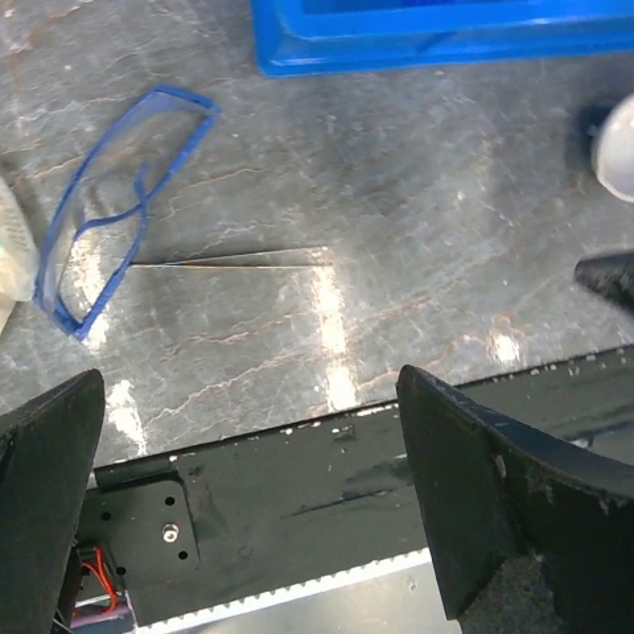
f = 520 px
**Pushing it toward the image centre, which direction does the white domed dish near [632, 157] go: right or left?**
left

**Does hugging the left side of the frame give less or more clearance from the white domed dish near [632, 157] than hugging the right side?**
more

